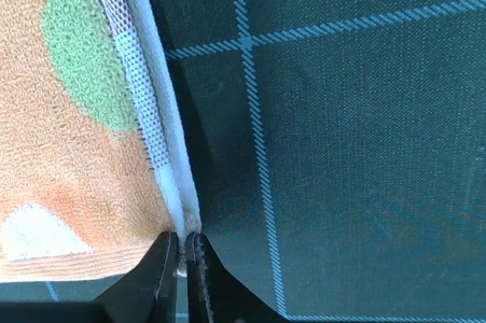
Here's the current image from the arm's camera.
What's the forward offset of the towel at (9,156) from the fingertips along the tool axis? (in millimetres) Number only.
29

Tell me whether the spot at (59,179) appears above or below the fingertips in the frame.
above

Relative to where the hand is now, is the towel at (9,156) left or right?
left

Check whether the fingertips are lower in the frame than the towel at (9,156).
yes

